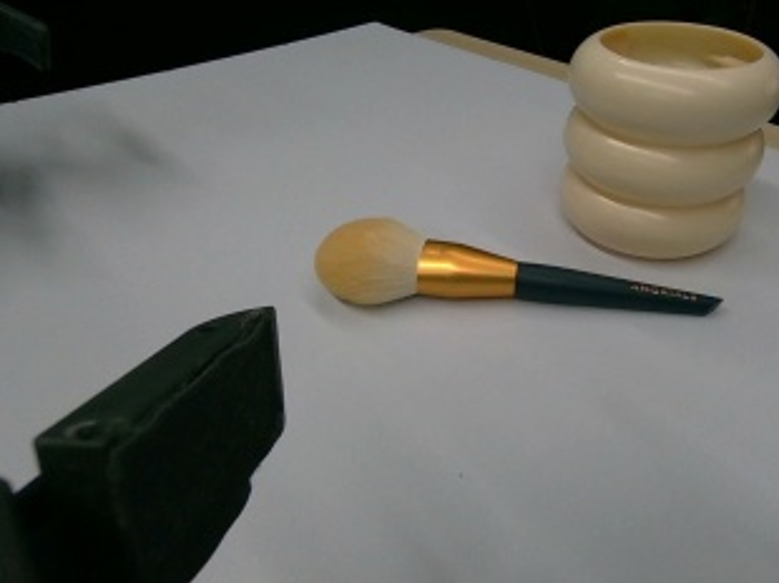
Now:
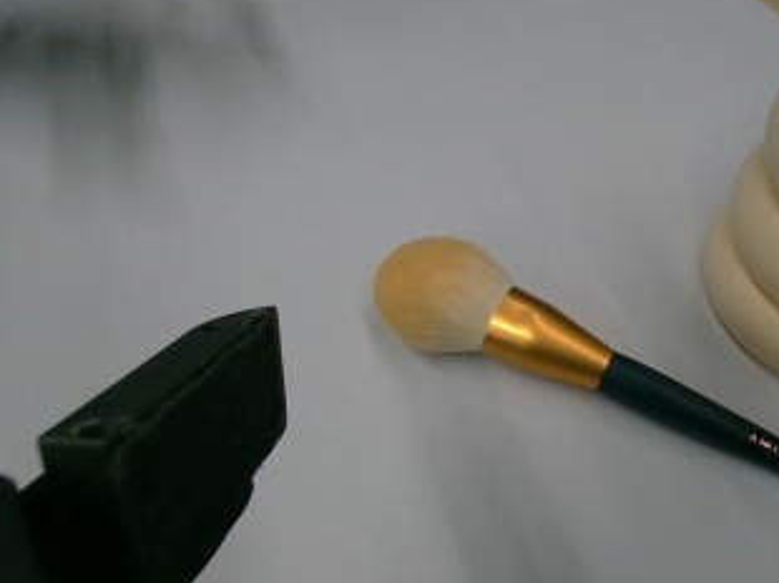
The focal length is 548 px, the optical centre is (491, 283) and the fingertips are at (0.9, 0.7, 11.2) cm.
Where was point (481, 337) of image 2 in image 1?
[414, 276]
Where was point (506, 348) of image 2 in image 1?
[436, 280]
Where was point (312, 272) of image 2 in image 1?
[249, 282]
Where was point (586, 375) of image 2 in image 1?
[503, 283]
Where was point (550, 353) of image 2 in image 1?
[471, 275]
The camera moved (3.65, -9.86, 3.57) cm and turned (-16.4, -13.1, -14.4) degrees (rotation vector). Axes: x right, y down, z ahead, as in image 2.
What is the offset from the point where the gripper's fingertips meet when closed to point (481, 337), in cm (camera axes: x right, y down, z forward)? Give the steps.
Match in image 1: (414, 276)
Lens distortion: small
Without the rotation = (414, 276) rotated by (16.4, 13.1, 14.4) degrees = (564, 112)
Parallax in y = 112 - 337 = -225 px
Pixels from centre = 112 - 283 = -171 px
Depth = (focal length · move down - pixels from centre · move ahead) / parallax = (548 · (-9.86) - (-171) · 3.57) / (-225) = (-5403.28 - (-610.47)) / (-225) = -4792.81 / (-225) = 21.3 cm
Right of the camera = (x - centre x) · depth / focal length = (481 - 491) · 21.3 / 548 = -0.4 cm
Down from the camera = (y - centre y) · depth / focal length = (337 - 283) · 21.3 / 548 = 2.1 cm
Offset = (right, down, depth) - fingertips = (-0.4, 2.1, 21.3) - (0.9, 0.7, 11.2) = (-1.3, 1.4, 10.1) cm
Would closing now pinch that exact spot? no
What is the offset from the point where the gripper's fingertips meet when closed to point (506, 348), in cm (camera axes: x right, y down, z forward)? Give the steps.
Match in image 1: (436, 280)
Lens distortion: small
Without the rotation = (436, 280) rotated by (16.4, 13.1, 14.4) degrees = (585, 121)
Parallax in y = 121 - 348 = -227 px
Pixels from centre = 121 - 283 = -162 px
Depth = (focal length · move down - pixels from centre · move ahead) / parallax = (548 · (-9.86) - (-162) · 3.57) / (-227) = (-5403.28 - (-578.34)) / (-227) = -4824.94 / (-227) = 21.3 cm
Right of the camera = (x - centre x) · depth / focal length = (506 - 491) · 21.3 / 548 = 0.6 cm
Down from the camera = (y - centre y) · depth / focal length = (348 - 283) · 21.3 / 548 = 2.5 cm
Offset = (right, down, depth) - fingertips = (0.6, 2.5, 21.3) - (0.9, 0.7, 11.2) = (-0.3, 1.8, 10.1) cm
Would closing now pinch that exact spot? no
